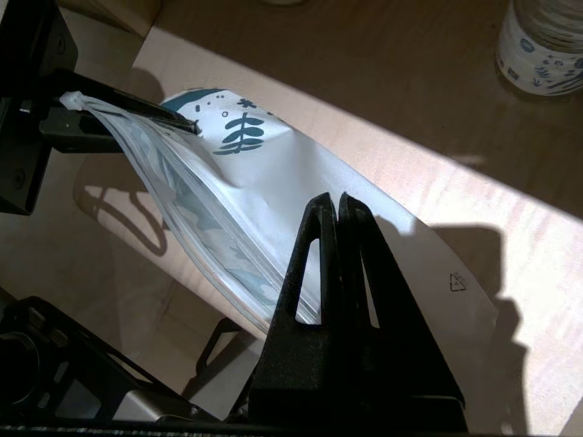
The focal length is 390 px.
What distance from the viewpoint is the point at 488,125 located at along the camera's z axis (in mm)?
288

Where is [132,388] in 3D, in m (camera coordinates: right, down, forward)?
(-0.195, 0.208, 0.482)

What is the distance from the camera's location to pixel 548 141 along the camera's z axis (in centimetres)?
27.3

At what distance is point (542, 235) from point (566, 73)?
0.107 metres

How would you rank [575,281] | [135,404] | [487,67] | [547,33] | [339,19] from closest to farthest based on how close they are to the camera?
[547,33]
[575,281]
[487,67]
[339,19]
[135,404]

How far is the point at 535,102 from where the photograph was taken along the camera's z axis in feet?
0.916

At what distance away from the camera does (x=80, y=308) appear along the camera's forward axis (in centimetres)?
145.8

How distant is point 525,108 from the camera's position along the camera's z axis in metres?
0.281

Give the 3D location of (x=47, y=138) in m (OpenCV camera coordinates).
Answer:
(-0.132, -0.043, 0.215)

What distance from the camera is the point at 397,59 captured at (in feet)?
1.044

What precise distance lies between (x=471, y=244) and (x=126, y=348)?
1.354m

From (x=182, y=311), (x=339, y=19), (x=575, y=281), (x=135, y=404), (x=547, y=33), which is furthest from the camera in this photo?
(x=182, y=311)

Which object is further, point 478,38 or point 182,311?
point 182,311

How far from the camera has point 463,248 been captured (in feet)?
0.936

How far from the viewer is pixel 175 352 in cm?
128.9

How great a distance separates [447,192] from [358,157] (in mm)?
75

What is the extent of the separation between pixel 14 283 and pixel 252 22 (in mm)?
1701

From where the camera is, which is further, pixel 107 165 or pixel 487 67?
pixel 107 165

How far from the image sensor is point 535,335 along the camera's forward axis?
0.860ft

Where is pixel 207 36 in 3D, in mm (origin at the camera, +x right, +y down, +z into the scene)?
(-81, -177, 383)

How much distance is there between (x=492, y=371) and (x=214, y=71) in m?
0.344

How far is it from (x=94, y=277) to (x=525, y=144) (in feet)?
4.907
